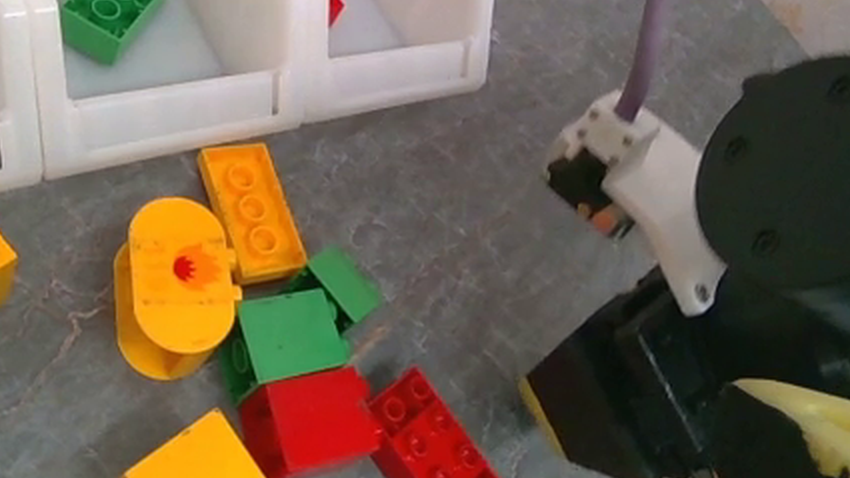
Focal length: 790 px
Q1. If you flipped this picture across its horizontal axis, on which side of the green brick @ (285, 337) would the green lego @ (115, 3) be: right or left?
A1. left

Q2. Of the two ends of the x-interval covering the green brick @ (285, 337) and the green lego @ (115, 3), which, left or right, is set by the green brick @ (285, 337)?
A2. right

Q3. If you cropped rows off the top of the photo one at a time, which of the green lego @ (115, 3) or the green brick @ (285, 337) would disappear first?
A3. the green lego

